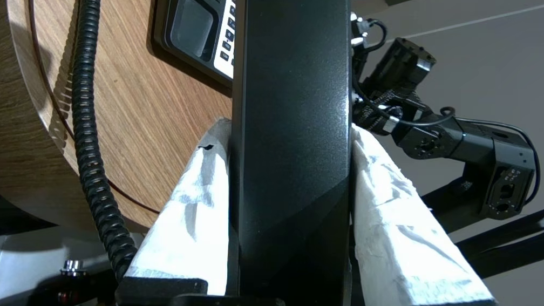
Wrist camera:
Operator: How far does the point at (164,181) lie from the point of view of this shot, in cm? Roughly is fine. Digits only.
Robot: 34
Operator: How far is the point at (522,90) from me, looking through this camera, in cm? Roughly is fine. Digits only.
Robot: 83
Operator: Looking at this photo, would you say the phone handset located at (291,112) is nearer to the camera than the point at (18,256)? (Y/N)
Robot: Y.
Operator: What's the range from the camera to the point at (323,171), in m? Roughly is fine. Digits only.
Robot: 0.12
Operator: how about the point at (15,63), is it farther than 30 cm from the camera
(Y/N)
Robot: N.
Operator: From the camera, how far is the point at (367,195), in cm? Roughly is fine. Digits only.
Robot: 10
